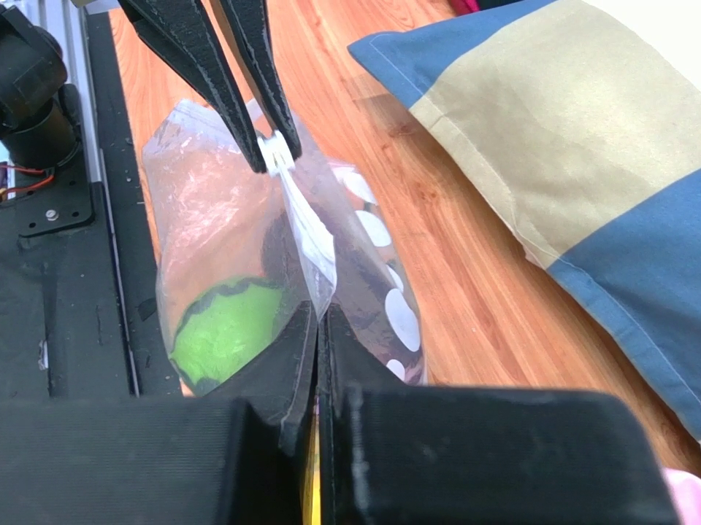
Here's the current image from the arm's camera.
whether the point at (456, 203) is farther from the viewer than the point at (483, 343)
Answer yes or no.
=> Yes.
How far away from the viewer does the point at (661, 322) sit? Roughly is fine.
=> Roughly 14 inches.
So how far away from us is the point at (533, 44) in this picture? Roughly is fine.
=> Looks like 16 inches.
